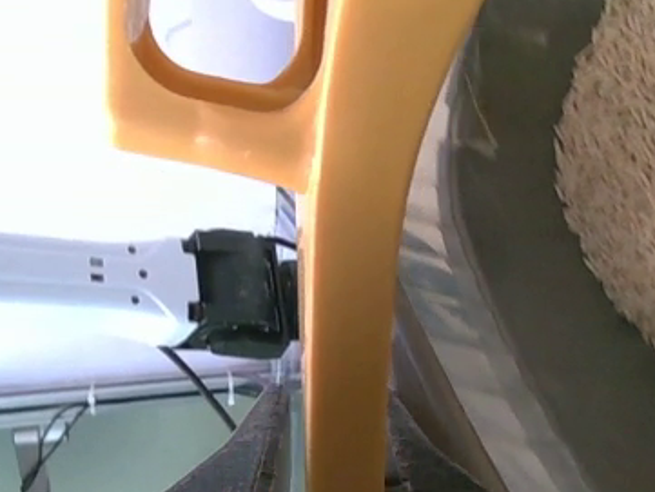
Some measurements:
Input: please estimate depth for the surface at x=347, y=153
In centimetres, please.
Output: roughly 7.1 centimetres
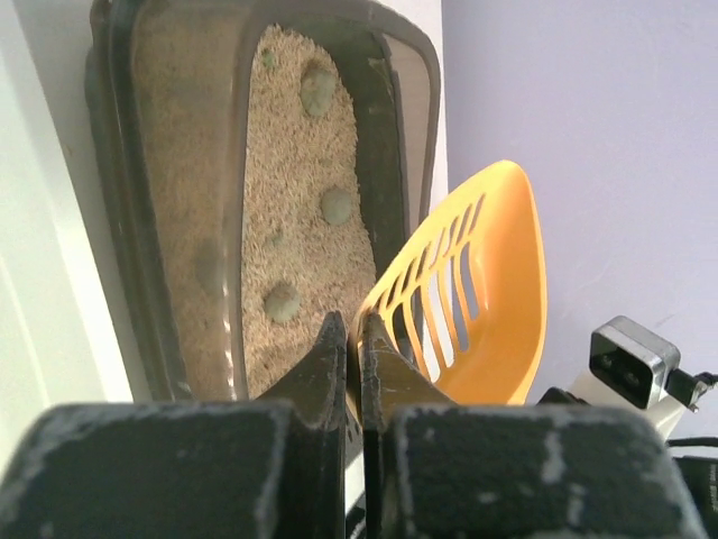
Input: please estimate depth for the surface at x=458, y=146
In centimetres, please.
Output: roughly 71.9 centimetres
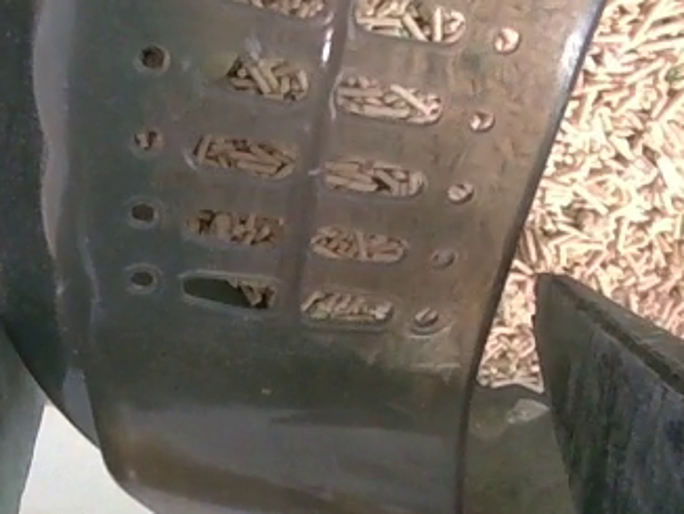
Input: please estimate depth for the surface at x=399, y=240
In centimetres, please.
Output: roughly 10.0 centimetres
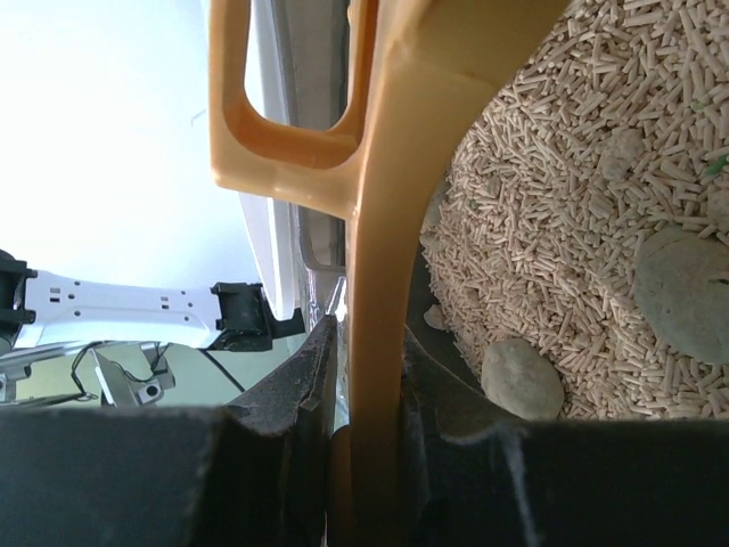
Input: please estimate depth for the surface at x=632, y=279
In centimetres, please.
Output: roughly 11.8 centimetres
